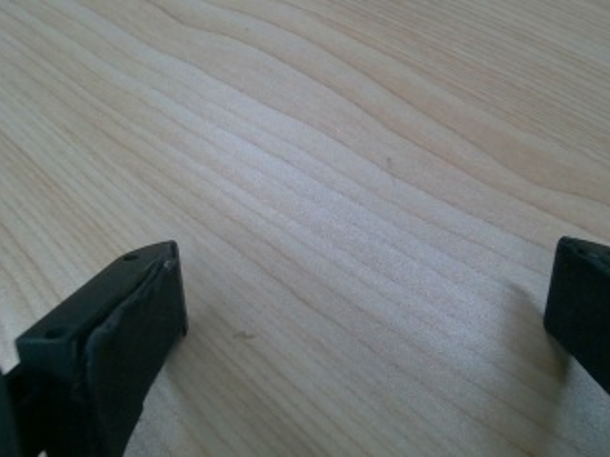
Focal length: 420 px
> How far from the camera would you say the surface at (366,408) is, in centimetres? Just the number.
9.1
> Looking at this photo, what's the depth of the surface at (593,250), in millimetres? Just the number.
74
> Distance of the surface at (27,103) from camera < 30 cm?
Yes.
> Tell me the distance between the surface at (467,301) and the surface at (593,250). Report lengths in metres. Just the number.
0.033
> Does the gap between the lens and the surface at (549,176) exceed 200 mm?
No.
